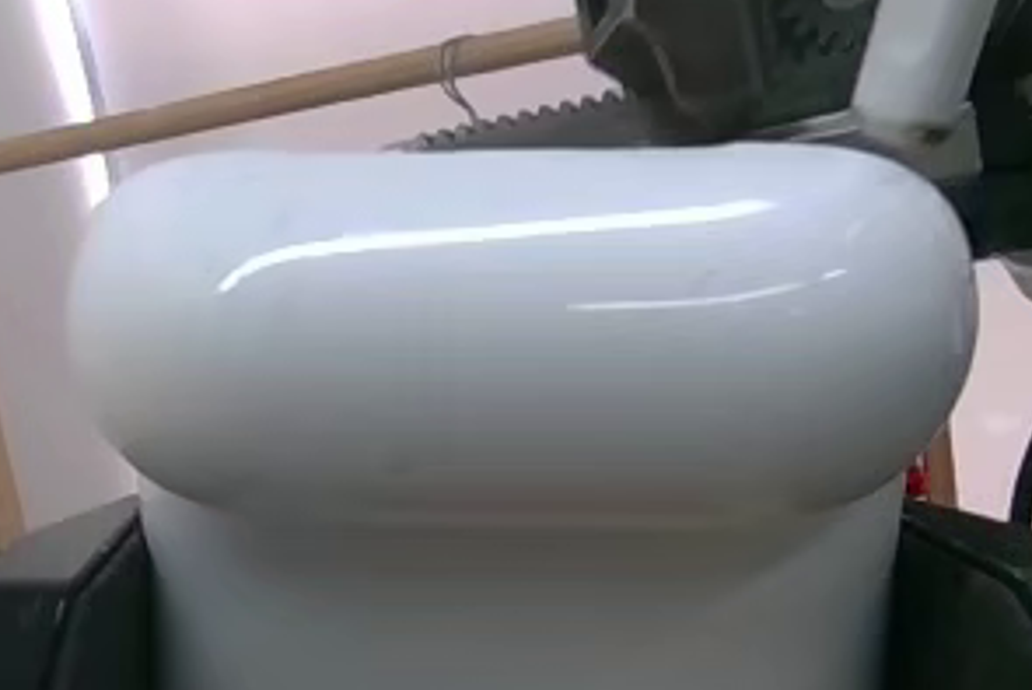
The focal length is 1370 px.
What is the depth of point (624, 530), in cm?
8.4
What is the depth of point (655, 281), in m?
0.07
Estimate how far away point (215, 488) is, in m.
0.08
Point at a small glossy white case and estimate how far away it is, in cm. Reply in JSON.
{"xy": [522, 446], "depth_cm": 7.4}
